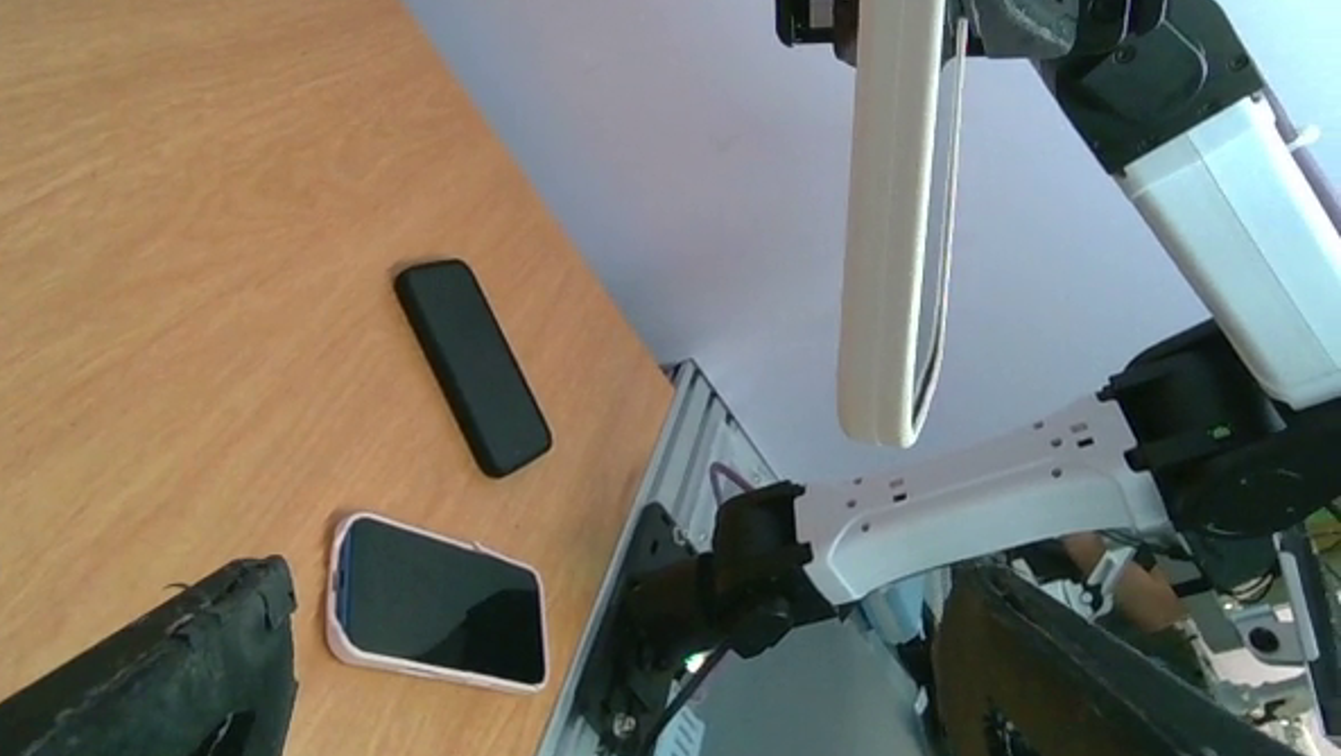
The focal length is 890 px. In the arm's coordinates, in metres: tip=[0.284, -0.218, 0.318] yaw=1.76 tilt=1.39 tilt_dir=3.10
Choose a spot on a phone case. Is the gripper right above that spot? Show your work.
Phone case: at (883, 213)
Where the gripper would land: below the picture
Gap right in the picture ≈ 0.019 m
Gap up in the picture ≈ 0.061 m
Picture right, in the arm's axes = (cos(yaw), sin(yaw)) = (cos(1.76), sin(1.76)) = (-0.188, 0.982)
Picture up, in the arm's axes = (-sin(yaw), cos(yaw)) = (-0.982, -0.188)
Move = gap right × picture right + gap up × picture up = 0.019 × (-0.188, 0.982) + 0.061 × (-0.982, -0.188) = (-0.063, 0.007) m
Target = tip + move = (0.284, -0.218) + (-0.063, 0.007) = (0.221, -0.211) m
Length of the move = √((-0.063)² + 0.007²) = 0.063 m
Lined up (within 0.02 m)? 0.063 ≥ 0.02, so no
